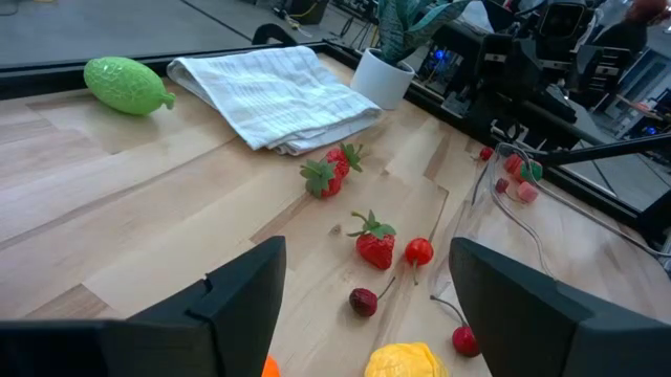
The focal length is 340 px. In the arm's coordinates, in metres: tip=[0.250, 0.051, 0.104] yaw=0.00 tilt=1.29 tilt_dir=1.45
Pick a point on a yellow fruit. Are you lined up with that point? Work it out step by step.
Yellow fruit: at (407, 360)
Going straight down, the gripper lands: below the picture
Gap right in the picture: about 0.077 m
Gap up in the picture: about 0.029 m
Picture right, in the arm's axes = (cos(yaw), sin(yaw)) = (cos(0.00), sin(0.00)) = (1.000, 0.000)
Picture up, in the arm's axes = (-sin(yaw), cos(yaw)) = (0.000, 1.000)
Move = gap right * picture right + gap up * picture up = 0.077 * (1.000, 0.000) + 0.029 * (0.000, 1.000) = (0.077, 0.029) m
Target = tip + move = (0.250, 0.051) + (0.077, 0.029) = (0.327, 0.080) m
Length of the move = sqrt(0.077^2 + 0.029^2) = 0.082 m
Lined up (within 0.02 m)? 0.082 >= 0.02, so no
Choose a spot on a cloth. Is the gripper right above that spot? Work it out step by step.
Cloth: at (275, 96)
Going straight down, the gripper lands: below the picture
Gap right in the picture: about -0.055 m
Gap up in the picture: about 0.356 m
Picture right, in the arm's axes = (cos(yaw), sin(yaw)) = (cos(0.00), sin(0.00)) = (1.000, 0.000)
Picture up, in the arm's axes = (-sin(yaw), cos(yaw)) = (0.000, 1.000)
Move = gap right * picture right + gap up * picture up = -0.055 * (1.000, 0.000) + 0.356 * (0.000, 1.000) = (-0.055, 0.356) m
Target = tip + move = (0.250, 0.051) + (-0.055, 0.356) = (0.195, 0.407) m
Length of the move = sqrt((-0.055)^2 + 0.356^2) = 0.360 m
Lined up (within 0.02 m)? 0.360 >= 0.02, so no
